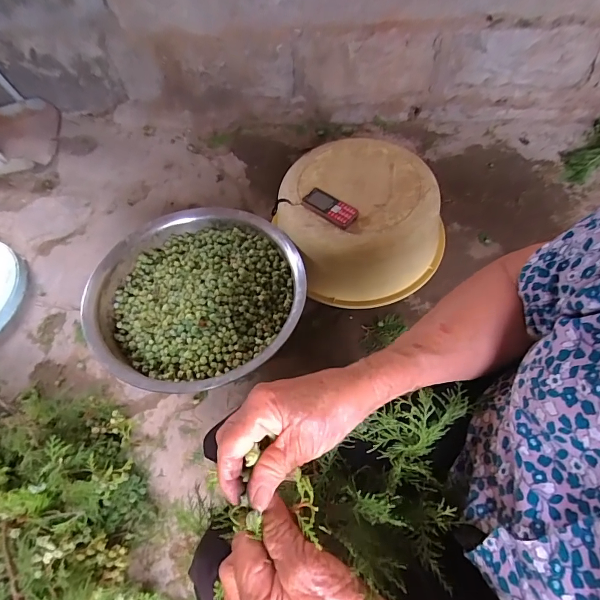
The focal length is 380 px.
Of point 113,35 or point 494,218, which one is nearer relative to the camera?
point 494,218

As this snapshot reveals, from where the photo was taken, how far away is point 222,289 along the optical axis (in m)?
0.785

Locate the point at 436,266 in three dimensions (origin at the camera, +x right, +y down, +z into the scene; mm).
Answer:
(334, -83, 936)

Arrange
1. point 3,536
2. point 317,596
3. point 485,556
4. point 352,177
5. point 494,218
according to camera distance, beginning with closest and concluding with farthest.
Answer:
point 317,596
point 485,556
point 3,536
point 352,177
point 494,218

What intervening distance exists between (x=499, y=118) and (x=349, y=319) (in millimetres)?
744

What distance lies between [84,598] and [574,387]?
74.5 cm

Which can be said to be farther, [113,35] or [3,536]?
[113,35]

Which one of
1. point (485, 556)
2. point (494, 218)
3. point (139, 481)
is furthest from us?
point (494, 218)

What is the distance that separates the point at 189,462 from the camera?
0.767 metres

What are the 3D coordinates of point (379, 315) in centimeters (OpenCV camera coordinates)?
(19.1, 3.6, 91.2)

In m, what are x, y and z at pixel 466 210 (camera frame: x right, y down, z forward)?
(0.437, -0.235, 1.000)

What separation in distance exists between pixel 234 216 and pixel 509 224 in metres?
0.690

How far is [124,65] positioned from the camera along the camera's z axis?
1245mm

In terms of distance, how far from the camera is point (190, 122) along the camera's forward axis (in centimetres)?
133.3

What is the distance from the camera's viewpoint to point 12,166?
3.996 feet

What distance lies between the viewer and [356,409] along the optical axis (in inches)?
10.70

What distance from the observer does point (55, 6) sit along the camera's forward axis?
120.1cm

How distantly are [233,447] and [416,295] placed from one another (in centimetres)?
73.0

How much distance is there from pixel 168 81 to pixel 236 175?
40.4 centimetres

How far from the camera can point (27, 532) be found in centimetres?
62.8

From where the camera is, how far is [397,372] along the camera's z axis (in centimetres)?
29.0

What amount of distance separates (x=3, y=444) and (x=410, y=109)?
4.305 feet

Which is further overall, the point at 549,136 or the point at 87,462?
the point at 549,136
